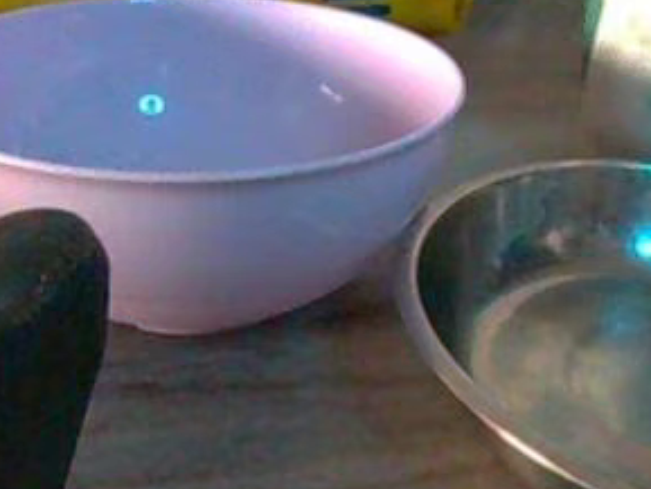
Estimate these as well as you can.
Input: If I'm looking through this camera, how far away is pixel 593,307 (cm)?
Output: 25.1 centimeters.
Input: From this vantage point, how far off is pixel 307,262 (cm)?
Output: 20.8 centimeters.
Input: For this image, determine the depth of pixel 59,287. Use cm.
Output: 8.7 centimeters.
